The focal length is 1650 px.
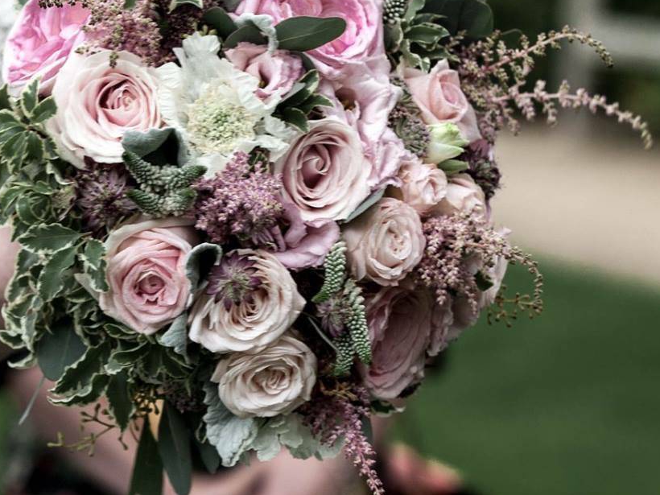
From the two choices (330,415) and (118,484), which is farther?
(118,484)

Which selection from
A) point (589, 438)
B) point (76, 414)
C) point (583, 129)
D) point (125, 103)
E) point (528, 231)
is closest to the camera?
point (125, 103)

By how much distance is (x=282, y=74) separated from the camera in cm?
140

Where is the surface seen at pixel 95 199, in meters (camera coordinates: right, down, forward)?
(-0.20, -0.04, 1.39)

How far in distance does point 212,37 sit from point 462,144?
0.81 ft

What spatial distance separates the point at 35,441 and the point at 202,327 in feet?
5.91

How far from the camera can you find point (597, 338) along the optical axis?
286 inches

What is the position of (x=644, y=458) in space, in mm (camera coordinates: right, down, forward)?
(1111, 746, 6000)

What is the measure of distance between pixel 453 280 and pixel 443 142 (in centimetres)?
13

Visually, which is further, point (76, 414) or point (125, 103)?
point (76, 414)

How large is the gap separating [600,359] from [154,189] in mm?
5812

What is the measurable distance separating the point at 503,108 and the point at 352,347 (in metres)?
0.32

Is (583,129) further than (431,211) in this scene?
Yes

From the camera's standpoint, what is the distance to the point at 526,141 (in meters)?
10.9

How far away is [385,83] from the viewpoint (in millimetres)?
1457

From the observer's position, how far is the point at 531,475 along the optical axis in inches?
229

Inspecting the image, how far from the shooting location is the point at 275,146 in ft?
4.54

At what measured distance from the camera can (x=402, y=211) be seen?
1411 millimetres

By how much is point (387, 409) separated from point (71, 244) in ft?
1.14

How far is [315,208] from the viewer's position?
1395mm

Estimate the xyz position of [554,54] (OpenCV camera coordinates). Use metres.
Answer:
(1.42, -1.23, 10.57)

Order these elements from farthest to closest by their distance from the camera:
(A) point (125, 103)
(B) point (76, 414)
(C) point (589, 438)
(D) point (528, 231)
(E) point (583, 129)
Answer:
(E) point (583, 129) → (D) point (528, 231) → (C) point (589, 438) → (B) point (76, 414) → (A) point (125, 103)

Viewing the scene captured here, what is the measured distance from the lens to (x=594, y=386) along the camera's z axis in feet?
22.0
